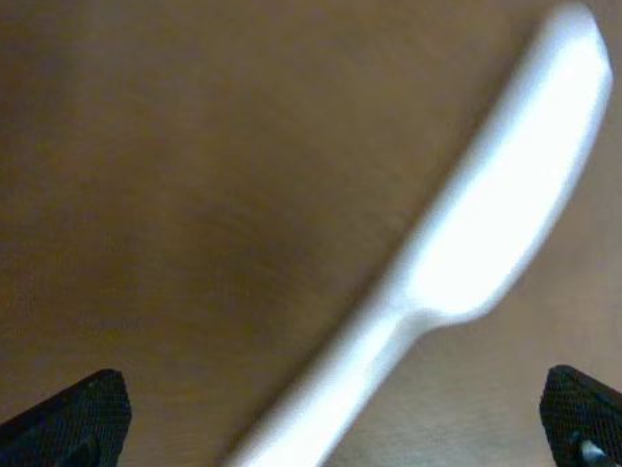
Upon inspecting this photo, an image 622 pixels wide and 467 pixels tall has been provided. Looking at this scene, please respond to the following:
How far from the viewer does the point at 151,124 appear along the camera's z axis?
0.476ft

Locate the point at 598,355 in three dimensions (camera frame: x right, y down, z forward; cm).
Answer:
(8.1, 3.4, 11.7)

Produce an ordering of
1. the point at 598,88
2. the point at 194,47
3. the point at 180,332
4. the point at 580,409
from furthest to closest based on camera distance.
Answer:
the point at 180,332
the point at 194,47
the point at 598,88
the point at 580,409

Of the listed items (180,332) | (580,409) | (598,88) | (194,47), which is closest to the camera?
(580,409)

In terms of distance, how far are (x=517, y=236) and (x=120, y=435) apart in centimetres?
10.8

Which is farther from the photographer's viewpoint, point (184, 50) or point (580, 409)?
point (184, 50)

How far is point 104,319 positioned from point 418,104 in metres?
0.133

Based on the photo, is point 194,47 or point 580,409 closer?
point 580,409

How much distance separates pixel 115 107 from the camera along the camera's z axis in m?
0.148

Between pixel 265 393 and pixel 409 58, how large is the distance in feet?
0.380

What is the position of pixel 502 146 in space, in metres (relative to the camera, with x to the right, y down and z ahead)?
(0.051, -0.023, 0.114)

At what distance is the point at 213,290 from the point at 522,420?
105 mm

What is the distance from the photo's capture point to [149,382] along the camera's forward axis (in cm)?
16.5

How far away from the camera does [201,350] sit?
15.5 cm

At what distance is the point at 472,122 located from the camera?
11.6 cm

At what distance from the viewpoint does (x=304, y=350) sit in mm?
144

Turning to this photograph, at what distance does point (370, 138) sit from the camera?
12.5 centimetres

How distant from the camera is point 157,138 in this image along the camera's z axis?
5.73 inches

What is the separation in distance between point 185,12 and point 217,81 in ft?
0.074

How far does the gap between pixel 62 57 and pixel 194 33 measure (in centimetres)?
5.0

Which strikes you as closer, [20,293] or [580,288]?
[580,288]

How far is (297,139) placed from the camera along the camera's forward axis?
13.1 centimetres

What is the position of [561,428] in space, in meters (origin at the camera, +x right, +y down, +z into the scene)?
(0.051, 0.040, 0.085)
